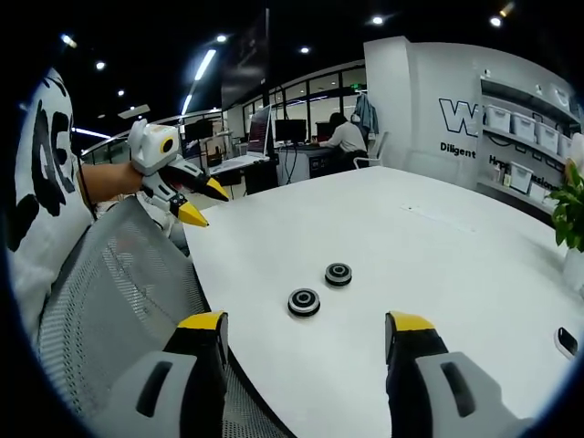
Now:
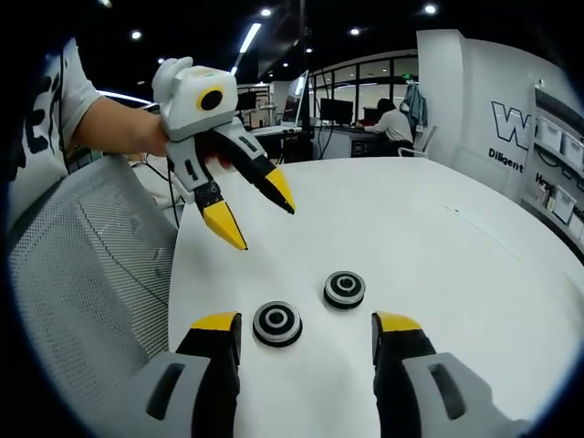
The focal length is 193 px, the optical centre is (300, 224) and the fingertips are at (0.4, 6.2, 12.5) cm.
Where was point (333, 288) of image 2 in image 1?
[331, 273]
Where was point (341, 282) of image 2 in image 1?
[336, 269]
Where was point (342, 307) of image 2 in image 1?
[338, 284]
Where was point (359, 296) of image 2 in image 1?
[348, 276]
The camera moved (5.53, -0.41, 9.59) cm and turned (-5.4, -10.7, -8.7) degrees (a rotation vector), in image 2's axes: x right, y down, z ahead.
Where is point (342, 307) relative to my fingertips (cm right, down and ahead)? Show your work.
In image 1: (338, 284)
Lens distortion: small
Without the rotation = (338, 284) rotated by (5.4, 10.7, 8.7) degrees = (367, 275)
Shift in y = 275 - 307 = -32 px
Pixels from centre = 275 - 224 = 51 px
Depth = (focal length * move down - pixels from centre * move ahead) / shift = (193 * (-0.41) - 51 * 9.59) / (-32) = (-79.13 - 489.09) / (-32) = -568.22 / (-32) = 17.8 cm
Right of the camera: about 4.2 cm
Down from the camera: about 8.3 cm
From the fingertips = (right, down, depth) - fingertips = (4.2, 8.3, 17.8) - (0.4, 6.2, 12.5) = (3.8, 2.1, 5.3) cm
Would closing now pinch that exact spot? no
